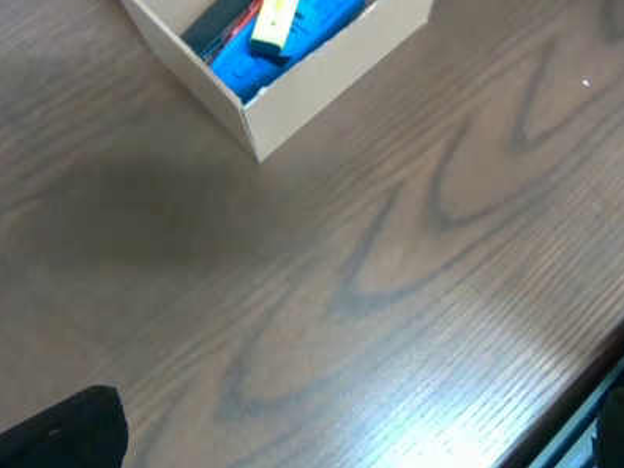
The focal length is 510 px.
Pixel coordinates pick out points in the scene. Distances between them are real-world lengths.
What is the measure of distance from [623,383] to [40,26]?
0.54 m

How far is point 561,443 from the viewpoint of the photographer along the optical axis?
34.0 cm

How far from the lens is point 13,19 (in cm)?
44.7

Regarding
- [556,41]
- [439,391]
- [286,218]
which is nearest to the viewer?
[439,391]

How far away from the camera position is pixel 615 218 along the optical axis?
39.2cm

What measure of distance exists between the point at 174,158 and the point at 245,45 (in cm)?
10.5

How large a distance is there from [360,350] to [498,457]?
0.409 ft

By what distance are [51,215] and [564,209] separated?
40.1cm

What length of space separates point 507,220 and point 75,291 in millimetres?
334

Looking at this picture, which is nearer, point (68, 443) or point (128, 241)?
point (68, 443)

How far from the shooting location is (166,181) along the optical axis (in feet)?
1.35

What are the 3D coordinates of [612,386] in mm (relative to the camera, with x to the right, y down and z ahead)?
(215, 109, 347)

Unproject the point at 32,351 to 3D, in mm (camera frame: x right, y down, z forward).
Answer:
(-200, 85, 386)

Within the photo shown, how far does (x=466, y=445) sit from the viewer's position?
0.36 meters

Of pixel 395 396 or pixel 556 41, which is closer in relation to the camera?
pixel 395 396

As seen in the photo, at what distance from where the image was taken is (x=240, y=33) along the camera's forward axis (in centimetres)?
40.8

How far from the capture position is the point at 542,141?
409 millimetres

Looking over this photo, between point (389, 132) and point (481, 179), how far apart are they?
83 millimetres

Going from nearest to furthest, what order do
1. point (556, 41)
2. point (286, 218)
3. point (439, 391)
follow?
point (439, 391) → point (286, 218) → point (556, 41)

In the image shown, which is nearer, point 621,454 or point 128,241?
point 621,454

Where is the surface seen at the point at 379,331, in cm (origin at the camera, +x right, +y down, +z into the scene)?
(5.1, 7.2, 38.0)

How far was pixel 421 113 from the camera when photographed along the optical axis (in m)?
0.42

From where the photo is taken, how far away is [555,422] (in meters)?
0.36
